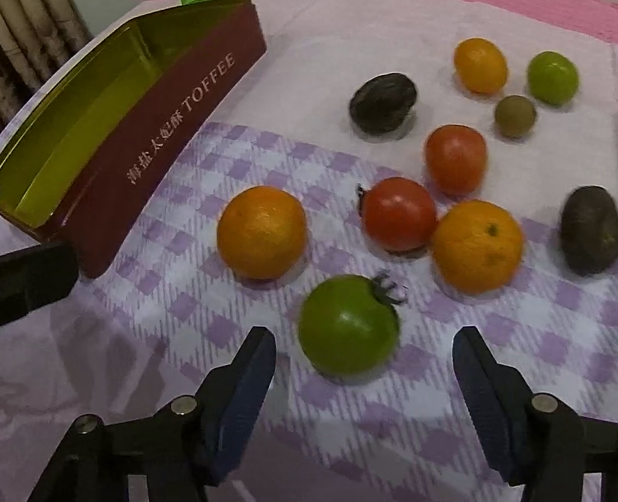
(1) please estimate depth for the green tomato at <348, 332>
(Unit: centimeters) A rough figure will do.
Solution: I'd estimate 11cm.
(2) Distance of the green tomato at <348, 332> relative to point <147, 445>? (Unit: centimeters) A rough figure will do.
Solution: It's about 7cm.
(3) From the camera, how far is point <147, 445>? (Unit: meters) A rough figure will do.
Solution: I'd say 0.07m.
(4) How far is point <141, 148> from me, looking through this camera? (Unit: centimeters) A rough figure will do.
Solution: Roughly 19cm from the viewpoint.
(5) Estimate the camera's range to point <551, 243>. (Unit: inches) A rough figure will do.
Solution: The camera is 6in from point <551, 243>.
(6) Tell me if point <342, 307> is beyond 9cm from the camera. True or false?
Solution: True.
